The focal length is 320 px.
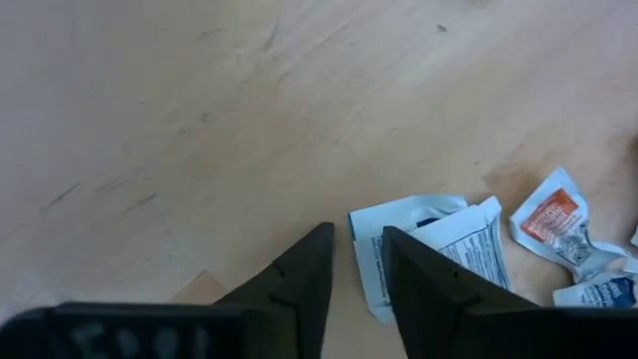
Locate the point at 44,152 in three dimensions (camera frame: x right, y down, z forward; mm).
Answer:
(-66, -7, 76)

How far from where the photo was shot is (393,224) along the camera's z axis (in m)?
0.10

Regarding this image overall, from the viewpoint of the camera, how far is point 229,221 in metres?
0.09

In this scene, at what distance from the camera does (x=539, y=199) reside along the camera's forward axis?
0.372ft

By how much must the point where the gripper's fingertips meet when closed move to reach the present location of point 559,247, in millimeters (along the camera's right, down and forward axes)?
(78, 5, 9)

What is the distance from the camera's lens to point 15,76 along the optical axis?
0.07 metres

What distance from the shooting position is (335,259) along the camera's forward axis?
0.10 metres

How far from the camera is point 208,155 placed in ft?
0.28

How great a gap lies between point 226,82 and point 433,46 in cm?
6.0

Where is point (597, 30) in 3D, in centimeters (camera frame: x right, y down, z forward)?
(9.2, -5.1, 10.7)

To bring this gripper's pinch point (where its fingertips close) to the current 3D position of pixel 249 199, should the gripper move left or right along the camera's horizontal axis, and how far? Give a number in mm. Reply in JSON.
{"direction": "left", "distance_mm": 30}

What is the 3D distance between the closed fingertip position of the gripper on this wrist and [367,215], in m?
0.01

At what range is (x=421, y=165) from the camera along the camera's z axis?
10.2cm

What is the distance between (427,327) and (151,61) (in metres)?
0.09

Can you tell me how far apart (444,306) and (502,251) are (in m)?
0.06

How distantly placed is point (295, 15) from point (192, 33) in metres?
0.03

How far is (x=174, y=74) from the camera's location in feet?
0.26

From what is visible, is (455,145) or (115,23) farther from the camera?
(455,145)

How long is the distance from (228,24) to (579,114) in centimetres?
12.0

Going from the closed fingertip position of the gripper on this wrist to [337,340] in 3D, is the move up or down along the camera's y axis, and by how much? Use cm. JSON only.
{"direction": "down", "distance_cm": 3.3}

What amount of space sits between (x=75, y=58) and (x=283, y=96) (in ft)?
0.16

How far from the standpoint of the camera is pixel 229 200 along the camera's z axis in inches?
3.53

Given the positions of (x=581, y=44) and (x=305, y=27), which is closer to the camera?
(x=305, y=27)

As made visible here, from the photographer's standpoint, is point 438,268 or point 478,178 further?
point 478,178

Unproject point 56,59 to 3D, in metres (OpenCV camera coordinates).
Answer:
(-0.061, -0.028, 0.073)
